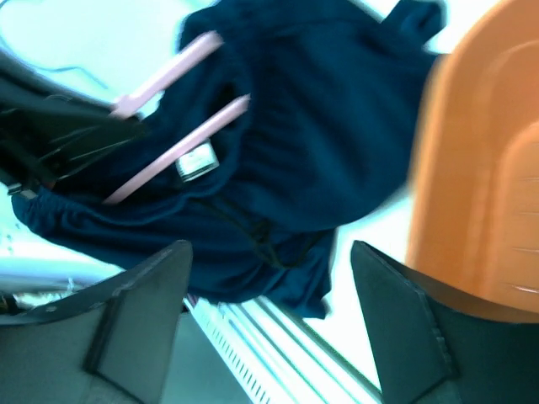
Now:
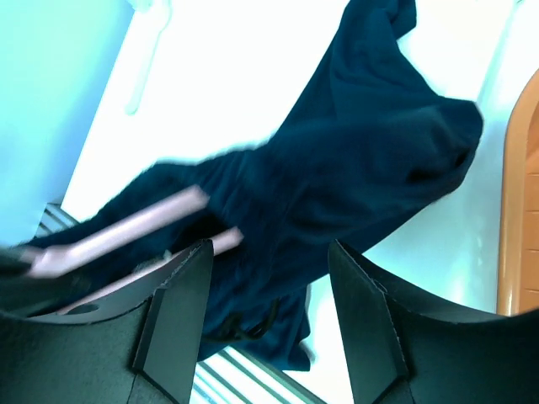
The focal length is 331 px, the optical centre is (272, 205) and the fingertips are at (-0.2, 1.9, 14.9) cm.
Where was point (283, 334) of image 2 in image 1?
[306, 286]
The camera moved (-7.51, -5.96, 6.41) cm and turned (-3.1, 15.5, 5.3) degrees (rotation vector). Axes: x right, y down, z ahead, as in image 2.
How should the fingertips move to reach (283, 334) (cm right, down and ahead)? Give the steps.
In image 1: (306, 286)
Lens distortion: small
With the camera's turn undone = (306, 286) rotated by (3.1, -15.5, -5.3) degrees = (223, 268)
Disparity in y = 268 − 334 = -66 px
Pixels from centre = 268 − 205 = 63 px
Depth = (focal length × move down − pixels from centre × move ahead) / disparity = (331 × (-5.96) − 63 × 6.41) / (-66) = (-1972.76 − 403.83) / (-66) = -2376.59 / (-66) = 36.0 cm
Right of the camera = (x − centre x) × depth / focal length = (283 − 272) × 36.0 / 331 = 1.2 cm
Down from the camera = (y − centre y) × depth / focal length = (334 − 205) × 36.0 / 331 = 14.0 cm
Offset = (right, down, depth) − fingertips = (1.2, 14.0, 36.0) − (-0.2, 1.9, 14.9) = (1.4, 12.1, 21.1) cm
If I closed now, would that point be between the fingertips? no
